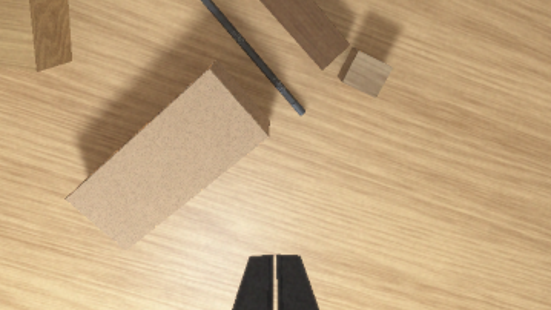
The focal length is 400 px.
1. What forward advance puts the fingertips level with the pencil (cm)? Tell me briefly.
26.6 centimetres along the approach axis.
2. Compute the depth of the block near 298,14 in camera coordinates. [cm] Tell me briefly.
Looks like 32.6 centimetres.
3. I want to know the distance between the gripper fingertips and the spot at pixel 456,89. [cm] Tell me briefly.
Looks like 32.3 centimetres.
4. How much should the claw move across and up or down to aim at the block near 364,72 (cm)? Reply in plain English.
7.7 centimetres right and 1.5 centimetres up in the gripper's own frame.
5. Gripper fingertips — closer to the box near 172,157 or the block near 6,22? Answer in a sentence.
I'd say the box.
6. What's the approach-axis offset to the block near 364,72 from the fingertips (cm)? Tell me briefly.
Estimated 24.4 centimetres.
